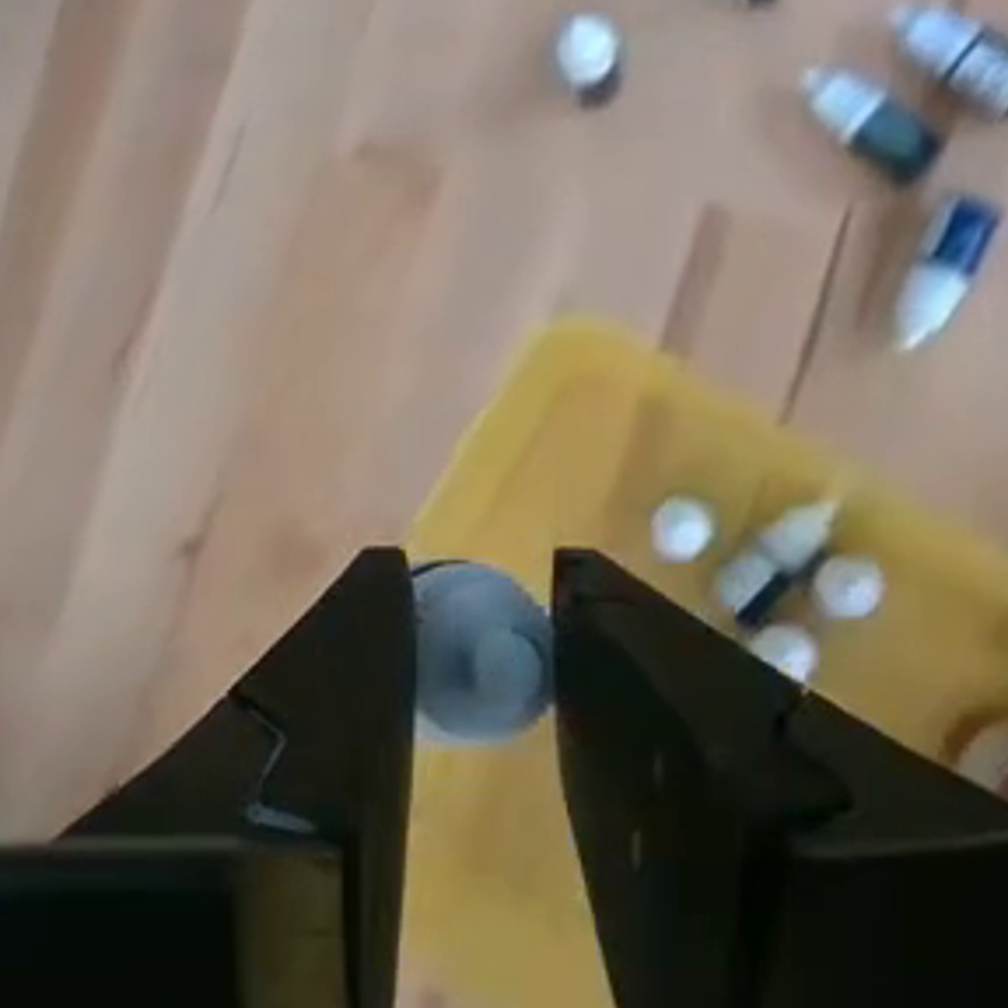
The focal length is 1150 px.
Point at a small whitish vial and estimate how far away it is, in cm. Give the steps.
Location: (477, 652)
Endpoints: (481, 565), (481, 743)
Apparent size = 743 - 565 = 178 px
Physical size ≈ 1.6 cm
Distance = focal length × physical size / apparent size = 1150 × 1.6 / 178 = 10.3 cm
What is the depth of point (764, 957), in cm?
6.3
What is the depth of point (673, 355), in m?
0.377
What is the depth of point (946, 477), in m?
0.356
